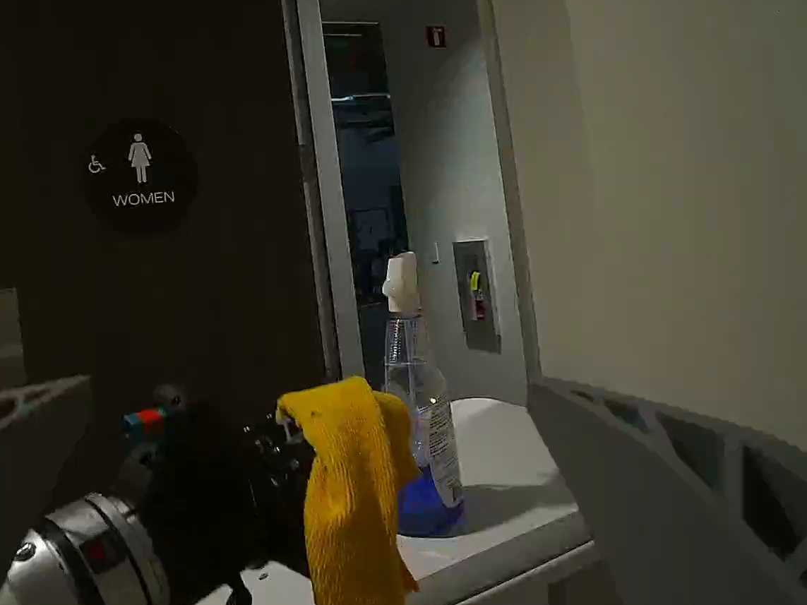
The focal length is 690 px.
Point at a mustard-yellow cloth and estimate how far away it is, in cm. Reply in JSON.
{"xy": [356, 429], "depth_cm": 37.1}
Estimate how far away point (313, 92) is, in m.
2.014
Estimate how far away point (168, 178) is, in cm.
178.9
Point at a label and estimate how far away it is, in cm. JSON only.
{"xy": [444, 458], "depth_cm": 66.2}
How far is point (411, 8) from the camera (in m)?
4.213
